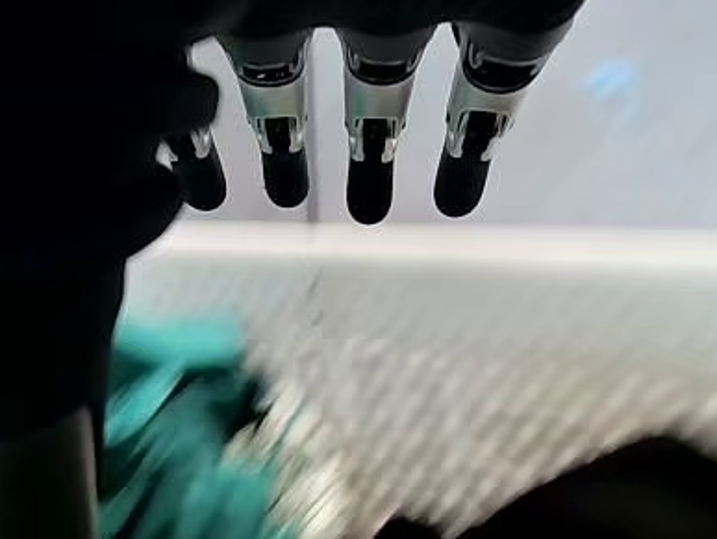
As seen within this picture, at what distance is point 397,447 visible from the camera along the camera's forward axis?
0.26 metres

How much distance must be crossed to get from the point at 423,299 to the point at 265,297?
7.5cm

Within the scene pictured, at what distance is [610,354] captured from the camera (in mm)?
232

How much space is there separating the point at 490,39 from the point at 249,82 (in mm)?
56

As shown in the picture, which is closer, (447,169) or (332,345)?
(447,169)

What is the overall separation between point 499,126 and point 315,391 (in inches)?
6.31

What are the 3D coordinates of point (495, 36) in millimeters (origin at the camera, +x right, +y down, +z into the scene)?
(23, -39, 106)

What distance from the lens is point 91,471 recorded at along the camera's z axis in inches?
2.56

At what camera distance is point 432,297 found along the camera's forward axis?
25.3 centimetres

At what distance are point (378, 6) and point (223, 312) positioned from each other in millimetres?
209

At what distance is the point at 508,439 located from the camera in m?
0.24

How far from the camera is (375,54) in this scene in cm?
12.5

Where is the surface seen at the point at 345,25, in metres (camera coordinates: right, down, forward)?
(-0.002, -0.037, 0.094)

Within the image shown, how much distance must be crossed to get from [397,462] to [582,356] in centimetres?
9.2

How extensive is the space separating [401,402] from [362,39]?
17.7cm

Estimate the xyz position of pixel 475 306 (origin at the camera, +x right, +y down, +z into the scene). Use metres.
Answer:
(0.049, 0.016, 0.248)

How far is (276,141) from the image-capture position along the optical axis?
0.525ft

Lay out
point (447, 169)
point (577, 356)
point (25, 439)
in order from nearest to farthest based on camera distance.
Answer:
point (25, 439)
point (447, 169)
point (577, 356)

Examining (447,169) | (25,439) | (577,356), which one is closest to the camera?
(25,439)

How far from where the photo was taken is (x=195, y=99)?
0.06 m

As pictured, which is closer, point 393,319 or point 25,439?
point 25,439

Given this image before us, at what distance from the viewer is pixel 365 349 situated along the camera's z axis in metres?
0.26
